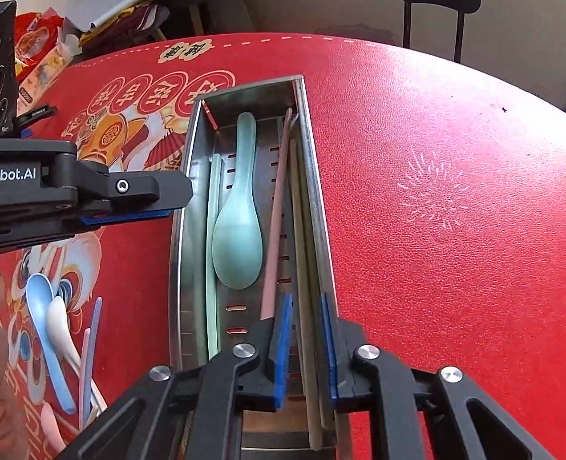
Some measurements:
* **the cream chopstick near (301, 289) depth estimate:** 6.9 inches
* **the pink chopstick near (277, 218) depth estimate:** 7.9 inches
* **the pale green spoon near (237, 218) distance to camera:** 7.4 inches
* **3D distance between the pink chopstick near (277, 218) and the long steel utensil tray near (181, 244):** 2.8 inches
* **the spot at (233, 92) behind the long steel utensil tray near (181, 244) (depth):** 1.9 inches
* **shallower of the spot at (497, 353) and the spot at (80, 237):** the spot at (497, 353)
